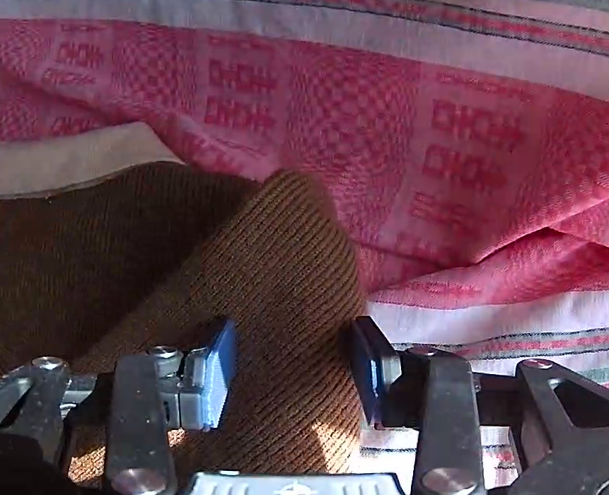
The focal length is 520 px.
(1) Which has more distance from the camera: pixel (x=509, y=167) or pixel (x=209, y=171)?
Solution: Pixel (x=209, y=171).
(2) Which is more close to camera, pixel (x=472, y=224) or pixel (x=160, y=432)?
Solution: Pixel (x=160, y=432).
(3) Please compute the straight-line distance between pixel (x=160, y=432) and pixel (x=472, y=224).
Solution: Approximately 14.8 cm.
(4) Pixel (x=467, y=64) vs pixel (x=312, y=137), which is nearer the lens?
Solution: Pixel (x=467, y=64).
(5) Looking at this photo, what's the depth of pixel (x=317, y=152)?
Solution: Approximately 22.3 cm.
(6) what's the real distance pixel (x=209, y=171) to pixel (x=312, y=137)
Solution: Approximately 4.6 cm.
(7) From pixel (x=467, y=64), how far is pixel (x=317, y=152)?
Solution: Approximately 7.5 cm.
